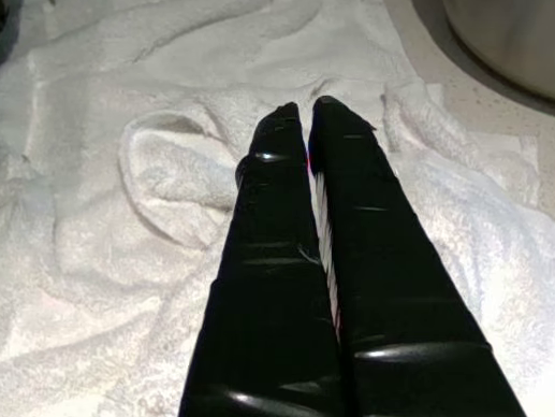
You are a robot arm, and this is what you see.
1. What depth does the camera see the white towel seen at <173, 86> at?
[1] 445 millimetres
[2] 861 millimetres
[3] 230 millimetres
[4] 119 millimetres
[1] 445 millimetres
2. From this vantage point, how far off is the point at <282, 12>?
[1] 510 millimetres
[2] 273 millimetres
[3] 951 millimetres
[1] 510 millimetres
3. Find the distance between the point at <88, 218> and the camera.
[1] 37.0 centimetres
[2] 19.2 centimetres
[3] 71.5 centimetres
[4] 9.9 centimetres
[1] 37.0 centimetres
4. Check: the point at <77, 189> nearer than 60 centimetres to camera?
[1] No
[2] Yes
[2] Yes
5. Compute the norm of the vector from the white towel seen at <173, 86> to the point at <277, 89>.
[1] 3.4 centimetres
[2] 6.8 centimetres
[2] 6.8 centimetres
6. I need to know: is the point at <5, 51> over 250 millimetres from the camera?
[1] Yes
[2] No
[1] Yes
